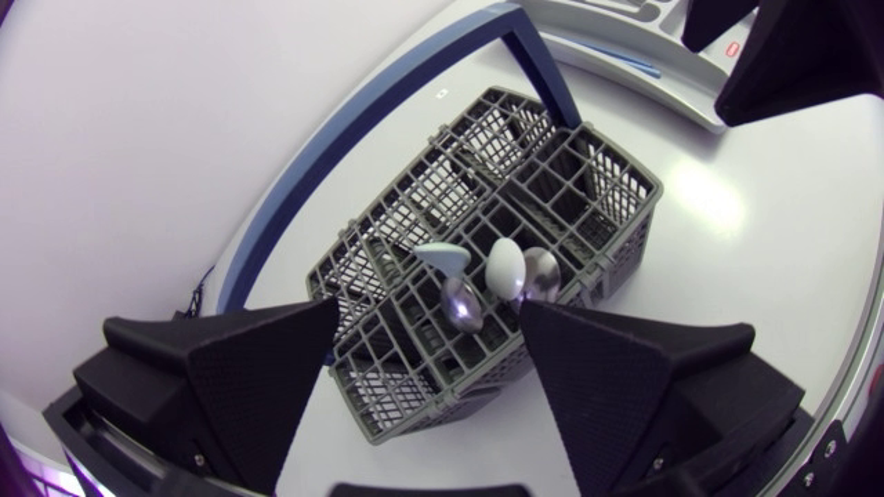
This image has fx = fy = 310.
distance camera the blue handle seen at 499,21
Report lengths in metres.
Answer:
0.101 metres
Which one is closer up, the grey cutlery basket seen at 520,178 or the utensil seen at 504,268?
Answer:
the utensil
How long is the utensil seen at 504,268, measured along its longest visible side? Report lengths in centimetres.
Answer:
2.7 centimetres
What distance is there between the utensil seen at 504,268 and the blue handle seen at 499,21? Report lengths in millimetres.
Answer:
102 millimetres
